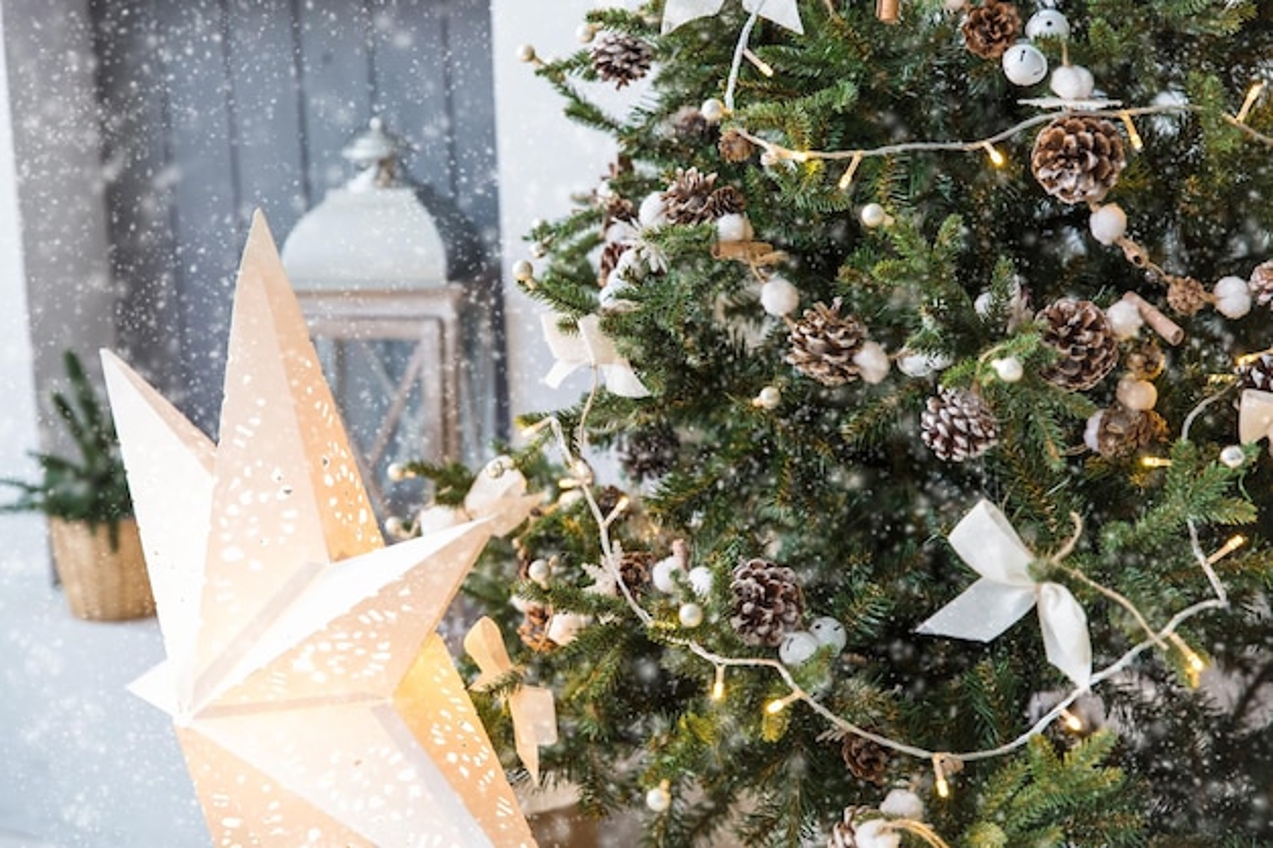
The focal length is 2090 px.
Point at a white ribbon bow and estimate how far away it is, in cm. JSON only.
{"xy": [1011, 594], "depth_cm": 125.6}
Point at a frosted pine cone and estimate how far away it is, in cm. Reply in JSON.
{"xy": [1078, 344], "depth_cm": 122.2}
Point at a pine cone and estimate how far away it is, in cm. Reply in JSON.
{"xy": [1078, 157], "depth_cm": 122.2}
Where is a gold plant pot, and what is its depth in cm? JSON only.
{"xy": [102, 570], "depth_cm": 211.5}
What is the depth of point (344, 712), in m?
1.289
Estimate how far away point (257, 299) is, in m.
1.302
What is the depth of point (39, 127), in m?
2.045
